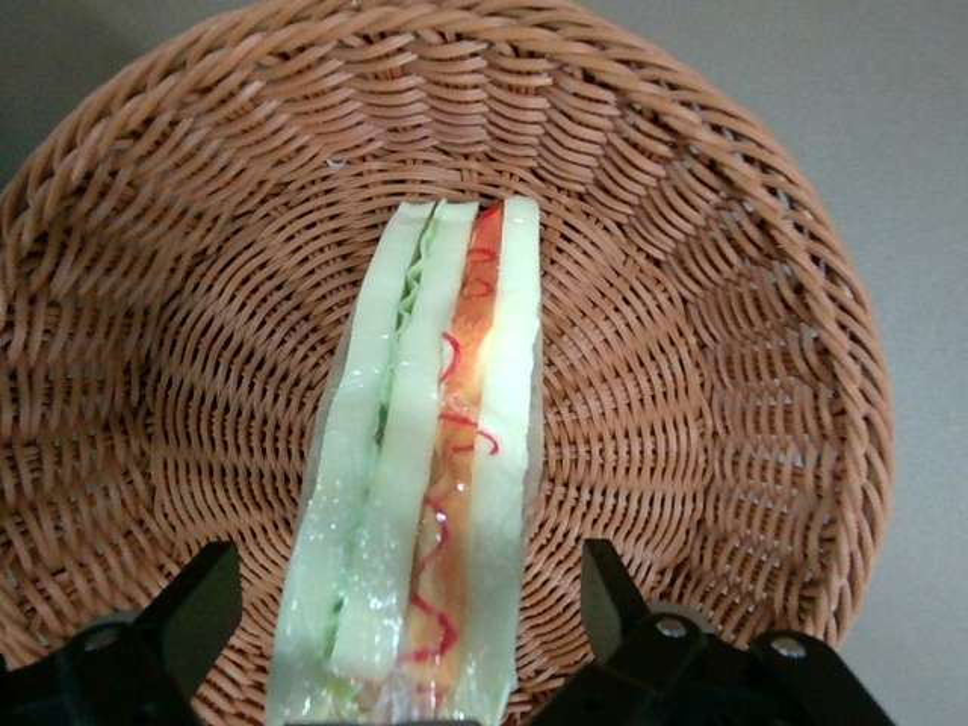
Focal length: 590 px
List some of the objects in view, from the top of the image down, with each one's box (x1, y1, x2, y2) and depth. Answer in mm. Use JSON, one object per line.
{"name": "brown wicker basket", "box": [0, 0, 892, 723], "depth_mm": 202}
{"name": "wrapped sandwich", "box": [268, 197, 541, 726], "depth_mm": 118}

